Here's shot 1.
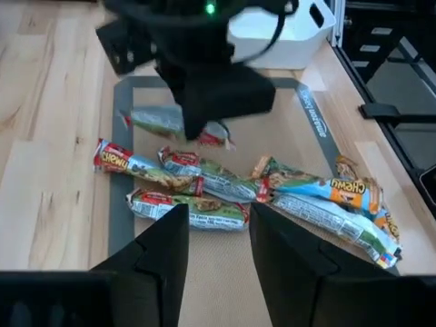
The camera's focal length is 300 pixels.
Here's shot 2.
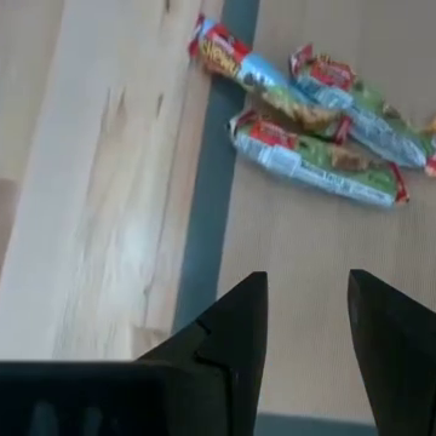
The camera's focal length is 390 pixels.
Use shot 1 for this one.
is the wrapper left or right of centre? left
